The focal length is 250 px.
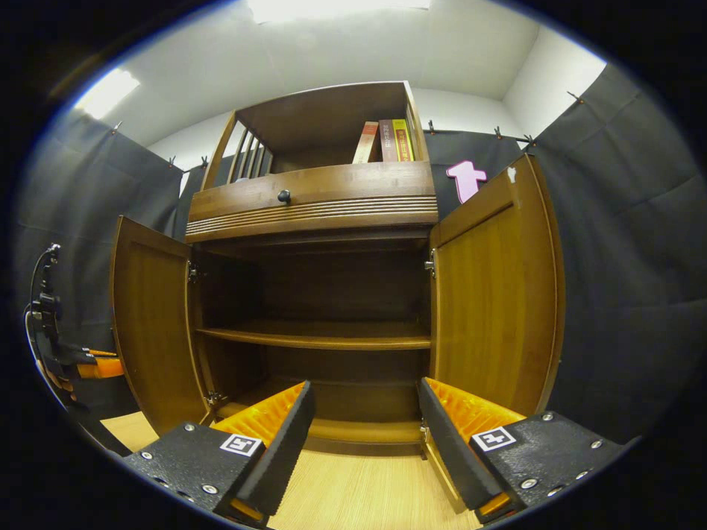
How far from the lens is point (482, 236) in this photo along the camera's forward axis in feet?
0.730

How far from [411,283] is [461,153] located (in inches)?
29.65

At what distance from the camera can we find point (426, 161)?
416mm

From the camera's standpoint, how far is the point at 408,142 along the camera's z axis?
58.1 cm

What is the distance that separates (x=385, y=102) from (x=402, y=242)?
1.741 ft

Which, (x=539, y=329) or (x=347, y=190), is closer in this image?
(x=539, y=329)

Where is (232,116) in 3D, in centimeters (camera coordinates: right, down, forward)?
(-38.8, -54.0, 54.8)

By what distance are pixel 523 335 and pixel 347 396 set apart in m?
0.715

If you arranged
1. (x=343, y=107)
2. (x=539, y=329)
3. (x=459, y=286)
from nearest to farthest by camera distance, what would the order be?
(x=539, y=329), (x=459, y=286), (x=343, y=107)

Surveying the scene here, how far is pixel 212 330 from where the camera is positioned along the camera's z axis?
479 millimetres

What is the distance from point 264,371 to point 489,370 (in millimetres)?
807

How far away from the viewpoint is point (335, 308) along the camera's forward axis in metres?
0.759

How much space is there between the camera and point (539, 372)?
0.115 m

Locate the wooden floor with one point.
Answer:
(364,496)

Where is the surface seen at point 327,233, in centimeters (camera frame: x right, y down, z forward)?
(-4.7, -6.5, 43.0)

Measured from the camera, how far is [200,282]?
48.6 centimetres

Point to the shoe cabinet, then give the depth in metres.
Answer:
[315, 221], 0.415 metres

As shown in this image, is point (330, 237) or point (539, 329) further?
point (330, 237)

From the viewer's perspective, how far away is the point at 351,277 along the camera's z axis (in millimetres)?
765
